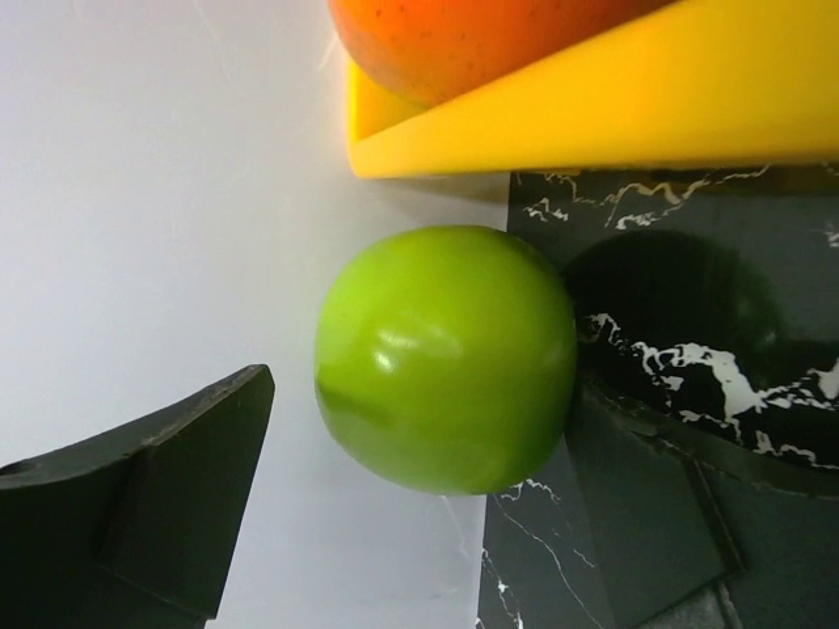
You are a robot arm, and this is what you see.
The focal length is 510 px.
Lateral shift needed to align the end effector with the yellow tray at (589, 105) (millimetres)?
Right 18 mm

What distance is the smooth green apple from the robot's fingertips?
1. 35 mm 2. 77 mm
1. 35 mm

